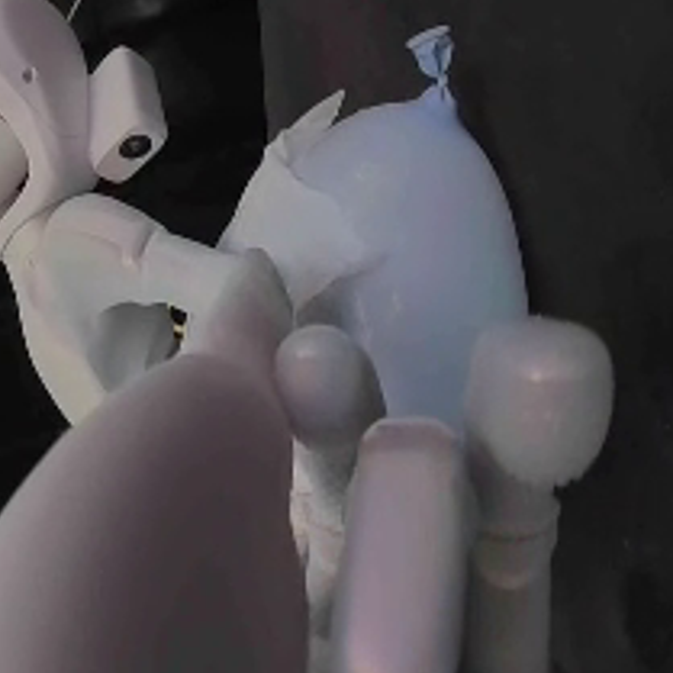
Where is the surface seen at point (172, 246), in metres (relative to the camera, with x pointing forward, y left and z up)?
(0.169, 0.065, 0.031)

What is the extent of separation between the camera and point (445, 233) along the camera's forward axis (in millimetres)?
150

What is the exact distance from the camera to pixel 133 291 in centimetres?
17.5

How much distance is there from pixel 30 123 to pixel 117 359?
0.101 metres

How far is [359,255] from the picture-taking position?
0.483 ft

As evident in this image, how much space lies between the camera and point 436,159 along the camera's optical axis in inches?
6.21

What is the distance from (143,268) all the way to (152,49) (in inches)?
39.26

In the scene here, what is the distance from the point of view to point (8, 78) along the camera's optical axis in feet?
0.482

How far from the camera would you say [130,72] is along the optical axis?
19.1 centimetres

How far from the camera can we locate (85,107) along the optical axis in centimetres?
18.5

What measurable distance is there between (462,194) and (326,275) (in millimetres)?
55

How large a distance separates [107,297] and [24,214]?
2.18 inches

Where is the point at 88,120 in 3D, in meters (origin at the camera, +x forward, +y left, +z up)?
(0.187, 0.116, 0.091)

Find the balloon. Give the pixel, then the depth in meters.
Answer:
(426, 236), 0.150 meters

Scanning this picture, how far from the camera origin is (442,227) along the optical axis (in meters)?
0.151
